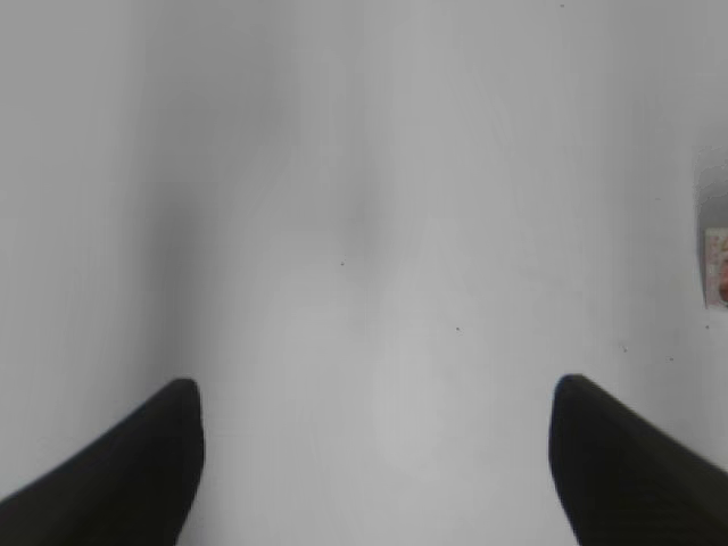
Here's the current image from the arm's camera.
Are the camera and pixel (x=551, y=80) more than 480 mm apart? Write 1 for yes and 0 for no.
Answer:
0
Pixel (x=132, y=306) further away than pixel (x=148, y=449)? Write 1 for yes and 0 for no.
Answer:
1
how far apart pixel (x=148, y=449) and the bottle at pixel (x=717, y=267)
I need it in mm.
Answer:
The straight-line distance between pixel (x=148, y=449) and the bottle at pixel (x=717, y=267) is 358 mm.
Give me the depth of the bottle at pixel (x=717, y=267). I need it in mm.
Answer:
As far as I can tell, the bottle at pixel (x=717, y=267) is 346 mm from the camera.
Measure how far pixel (x=680, y=505) and pixel (x=288, y=226) are from each other. I need it in mm.
Answer:
Pixel (x=288, y=226) lies at a distance from pixel (x=680, y=505) of about 305 mm.
